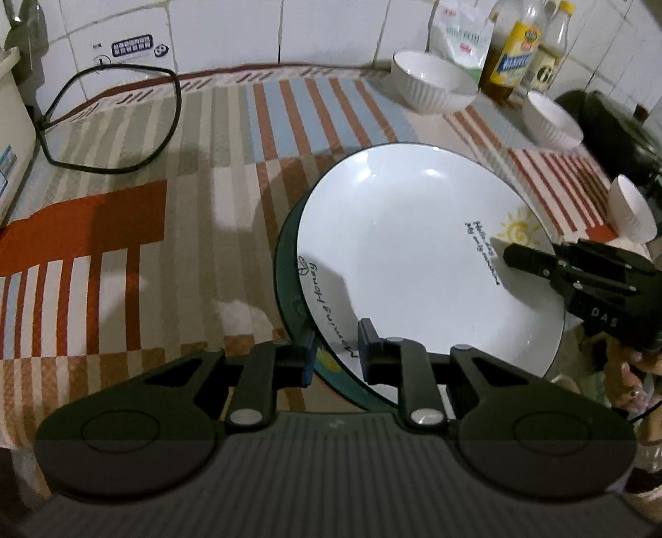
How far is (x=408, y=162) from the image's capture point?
230 mm

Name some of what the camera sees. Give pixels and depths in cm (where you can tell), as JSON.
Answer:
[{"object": "small bowl", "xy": [631, 209]}, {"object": "dark green plate", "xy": [290, 298]}, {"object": "striped cloth", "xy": [124, 232], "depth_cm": 22.9}, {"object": "white plate", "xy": [414, 265], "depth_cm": 21.2}]

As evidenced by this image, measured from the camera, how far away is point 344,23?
352 mm

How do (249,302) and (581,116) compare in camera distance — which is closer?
(249,302)

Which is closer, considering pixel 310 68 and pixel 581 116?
pixel 310 68

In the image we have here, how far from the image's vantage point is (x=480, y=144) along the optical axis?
0.357m

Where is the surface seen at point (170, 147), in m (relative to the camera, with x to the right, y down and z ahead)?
(-0.173, -0.114, 0.282)

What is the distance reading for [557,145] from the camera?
363 mm

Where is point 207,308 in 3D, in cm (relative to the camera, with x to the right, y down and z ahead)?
(-9.2, 4.0, 21.1)

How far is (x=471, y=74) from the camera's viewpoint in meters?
0.406

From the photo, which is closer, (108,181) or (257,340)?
(257,340)

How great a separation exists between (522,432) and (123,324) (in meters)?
0.248

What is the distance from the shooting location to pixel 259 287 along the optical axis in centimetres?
22.4

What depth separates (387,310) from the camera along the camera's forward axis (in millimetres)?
188

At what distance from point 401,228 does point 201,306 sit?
158mm

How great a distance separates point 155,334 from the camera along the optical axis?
19.5 centimetres

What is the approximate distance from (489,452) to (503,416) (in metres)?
0.012

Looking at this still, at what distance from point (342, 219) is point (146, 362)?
6.91 inches
